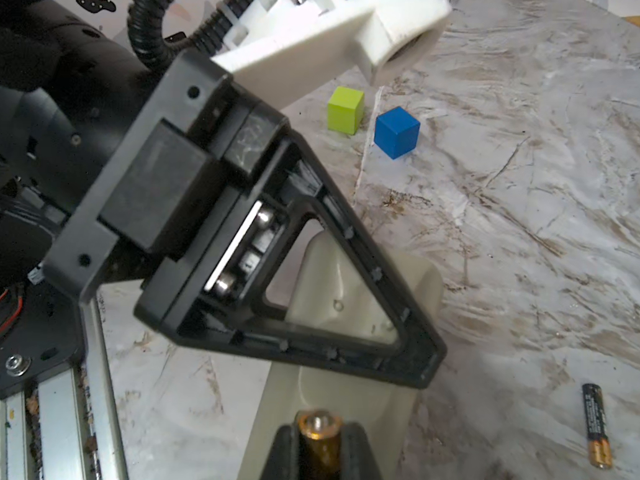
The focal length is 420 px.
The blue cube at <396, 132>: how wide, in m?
~0.046 metres.
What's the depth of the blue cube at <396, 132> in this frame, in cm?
~38.5 centimetres.
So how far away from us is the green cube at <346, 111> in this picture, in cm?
~41.4 centimetres.
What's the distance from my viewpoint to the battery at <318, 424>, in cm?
~9.0 centimetres.
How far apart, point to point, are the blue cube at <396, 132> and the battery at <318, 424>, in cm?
~32.2 centimetres.
